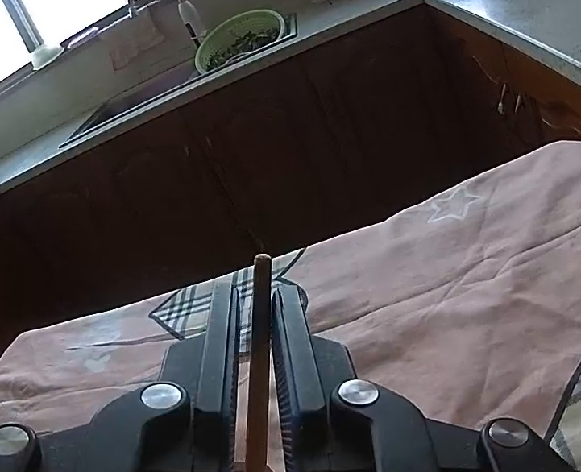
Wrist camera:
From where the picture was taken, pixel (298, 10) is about 5 ft away.
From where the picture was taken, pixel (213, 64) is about 5 ft away.
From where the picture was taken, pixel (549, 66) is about 2 ft away.
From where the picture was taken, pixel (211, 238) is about 5 ft away.
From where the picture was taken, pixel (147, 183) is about 4 ft away.
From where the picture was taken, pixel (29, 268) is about 5 ft away.
